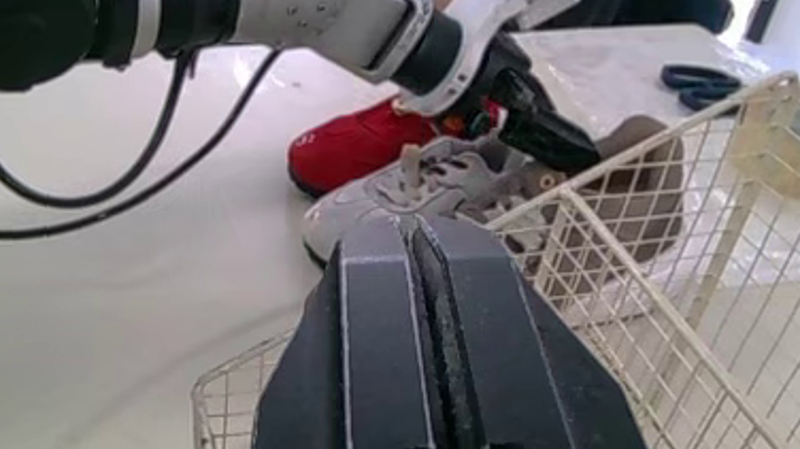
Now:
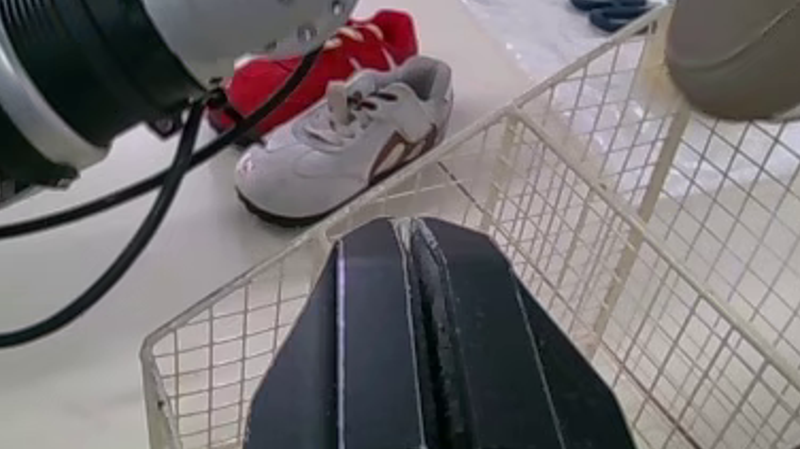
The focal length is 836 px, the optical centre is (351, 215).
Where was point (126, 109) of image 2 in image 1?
moved
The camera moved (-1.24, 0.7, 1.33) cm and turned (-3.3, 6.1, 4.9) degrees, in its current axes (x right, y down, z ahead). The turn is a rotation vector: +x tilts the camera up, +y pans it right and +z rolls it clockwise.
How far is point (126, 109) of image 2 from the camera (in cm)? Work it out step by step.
In image 1: it moved, so can't triangulate
Depth ≈ 25.3 cm
